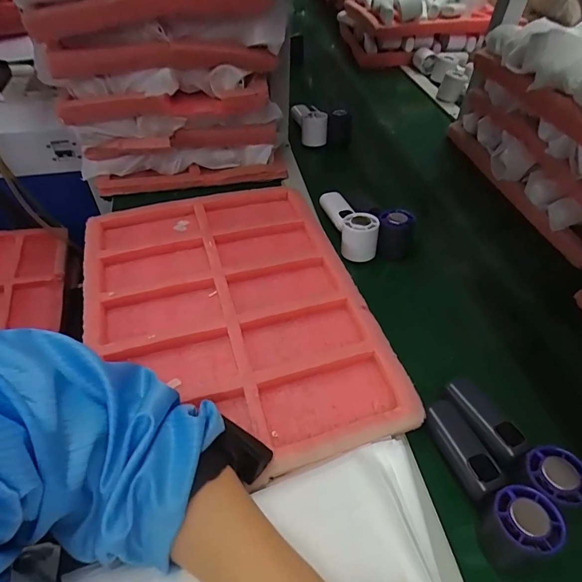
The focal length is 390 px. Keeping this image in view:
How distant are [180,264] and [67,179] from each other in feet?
1.669

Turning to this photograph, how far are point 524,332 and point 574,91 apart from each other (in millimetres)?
379

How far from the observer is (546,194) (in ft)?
2.109

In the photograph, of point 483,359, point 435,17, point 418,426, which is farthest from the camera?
point 435,17

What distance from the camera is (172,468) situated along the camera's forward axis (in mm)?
285

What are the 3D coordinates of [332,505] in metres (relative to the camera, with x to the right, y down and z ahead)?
(0.034, 0.177, 0.323)

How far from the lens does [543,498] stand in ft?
1.096

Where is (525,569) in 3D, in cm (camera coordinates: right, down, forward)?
(33.7, 40.1, 56.4)

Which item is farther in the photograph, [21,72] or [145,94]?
[21,72]

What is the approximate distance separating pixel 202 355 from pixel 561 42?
0.701 metres

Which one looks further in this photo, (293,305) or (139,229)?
(139,229)

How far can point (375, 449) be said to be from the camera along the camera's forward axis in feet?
1.232

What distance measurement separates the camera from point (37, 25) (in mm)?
516

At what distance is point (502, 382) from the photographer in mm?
674

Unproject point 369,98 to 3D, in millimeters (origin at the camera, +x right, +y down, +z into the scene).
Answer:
(243, -592, 1205)

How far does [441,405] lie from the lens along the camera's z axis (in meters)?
0.432

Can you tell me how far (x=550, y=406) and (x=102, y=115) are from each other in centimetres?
84.5

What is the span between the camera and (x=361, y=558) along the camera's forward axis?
30.2cm

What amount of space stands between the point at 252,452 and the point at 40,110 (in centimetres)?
80.8

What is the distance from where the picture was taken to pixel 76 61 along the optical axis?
1.797 ft

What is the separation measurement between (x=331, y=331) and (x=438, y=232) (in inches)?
23.56

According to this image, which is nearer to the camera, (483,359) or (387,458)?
(387,458)

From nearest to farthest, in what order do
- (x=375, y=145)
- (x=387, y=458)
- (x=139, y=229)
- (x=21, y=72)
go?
(x=387, y=458), (x=139, y=229), (x=21, y=72), (x=375, y=145)
